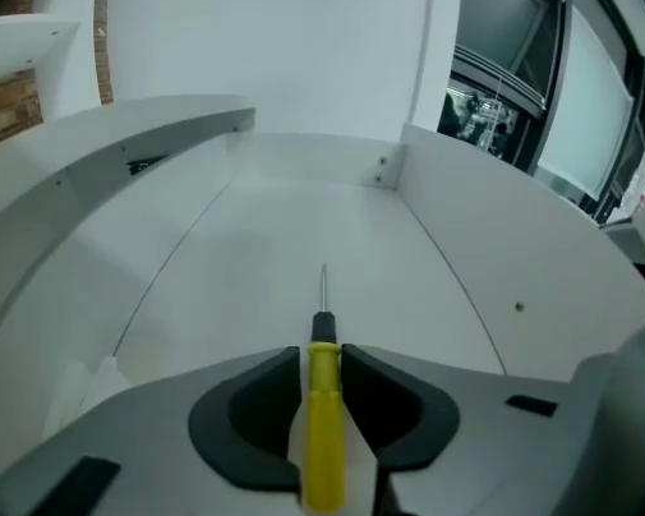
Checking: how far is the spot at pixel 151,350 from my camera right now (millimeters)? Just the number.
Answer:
95
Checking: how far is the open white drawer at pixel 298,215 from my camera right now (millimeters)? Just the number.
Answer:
226
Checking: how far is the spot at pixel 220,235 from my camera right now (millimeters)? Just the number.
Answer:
187
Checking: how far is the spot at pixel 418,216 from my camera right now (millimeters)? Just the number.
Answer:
246
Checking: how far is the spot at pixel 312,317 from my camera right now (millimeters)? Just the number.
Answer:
130
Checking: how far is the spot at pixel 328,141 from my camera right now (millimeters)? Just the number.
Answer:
266
